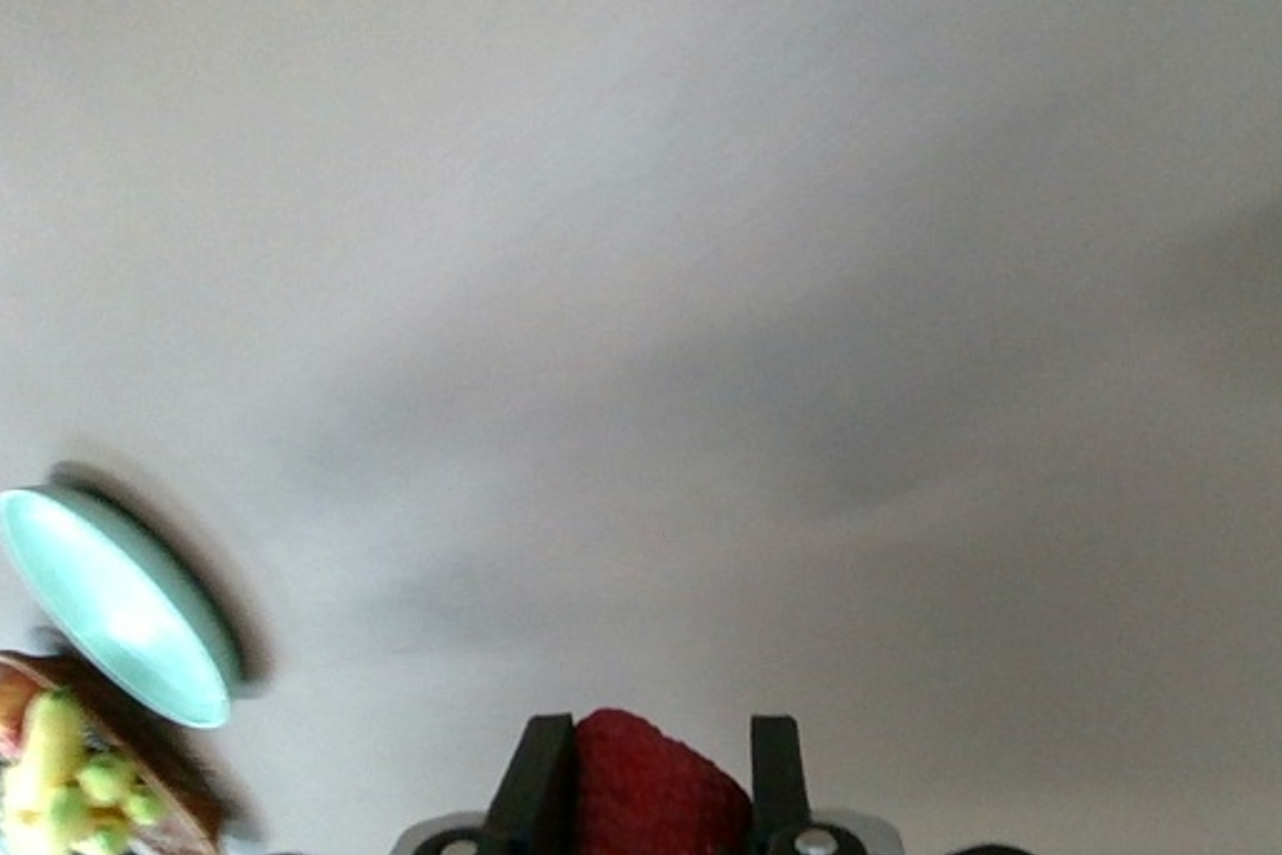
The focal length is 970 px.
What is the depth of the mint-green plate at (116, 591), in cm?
59.2
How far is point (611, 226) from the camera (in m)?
0.288
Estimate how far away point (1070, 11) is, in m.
0.204
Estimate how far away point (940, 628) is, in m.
0.308
